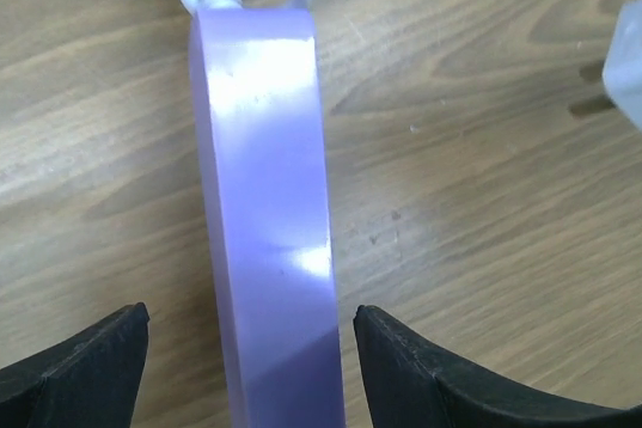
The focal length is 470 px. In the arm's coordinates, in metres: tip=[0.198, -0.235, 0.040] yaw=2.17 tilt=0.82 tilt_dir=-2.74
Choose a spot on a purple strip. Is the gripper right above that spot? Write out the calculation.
Purple strip: pixel (251, 56)
Going straight down, the gripper lands at: (251, 314)
Offset right in the image ≈ -0.001 m
Offset up in the image ≈ 0.072 m
Image right, in the arm's axes = (cos(yaw), sin(yaw)) = (cos(2.17), sin(2.17)) = (-0.564, 0.826)
Image up, in the arm's axes = (-sin(yaw), cos(yaw)) = (-0.826, -0.564)
Move = offset right × image right + offset up × image up = -0.001 × (-0.564, 0.826) + 0.072 × (-0.826, -0.564) = (-0.059, -0.041) m
Goal = tip + move = (0.198, -0.235) + (-0.059, -0.041) = (0.139, -0.276) m
Length of the move = √((-0.059)² + (-0.041)²) = 0.072 m
Lined up (within 0.02 m)? 0.072 ≥ 0.02, so no
